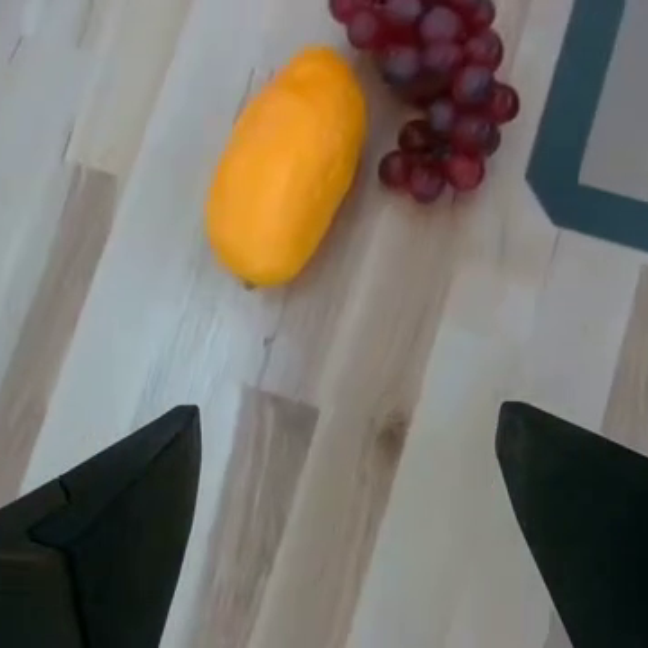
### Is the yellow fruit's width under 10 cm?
Yes.

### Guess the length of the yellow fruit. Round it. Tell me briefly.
Approximately 11 cm.

